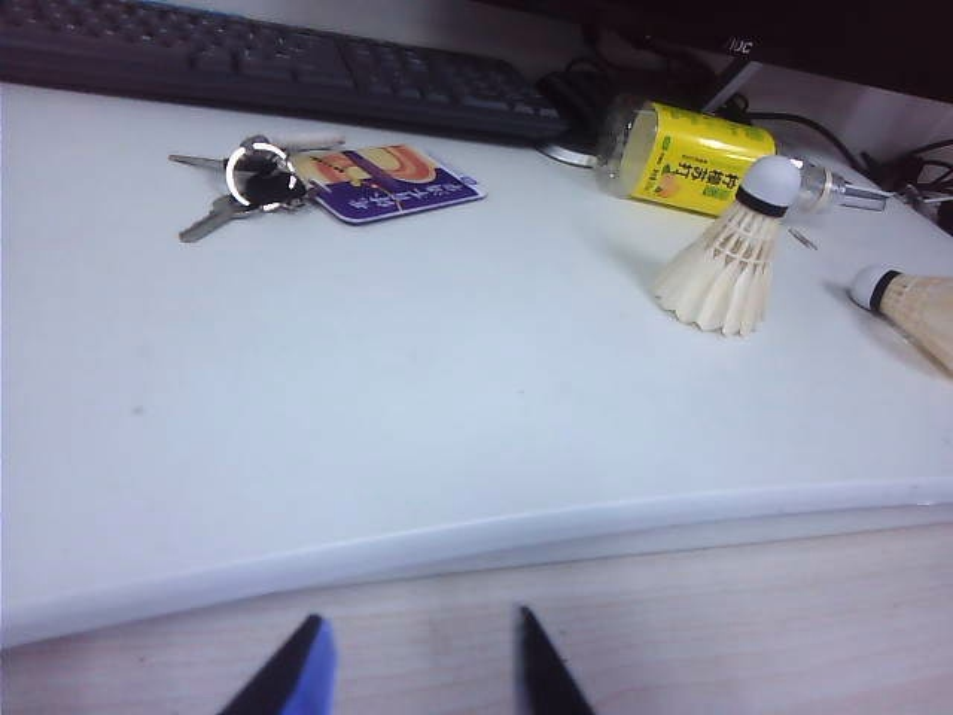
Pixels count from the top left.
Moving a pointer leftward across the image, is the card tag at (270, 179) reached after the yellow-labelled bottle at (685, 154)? yes
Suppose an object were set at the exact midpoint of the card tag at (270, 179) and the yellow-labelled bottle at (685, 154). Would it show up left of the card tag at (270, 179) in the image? no
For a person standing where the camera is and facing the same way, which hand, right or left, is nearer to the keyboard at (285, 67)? left
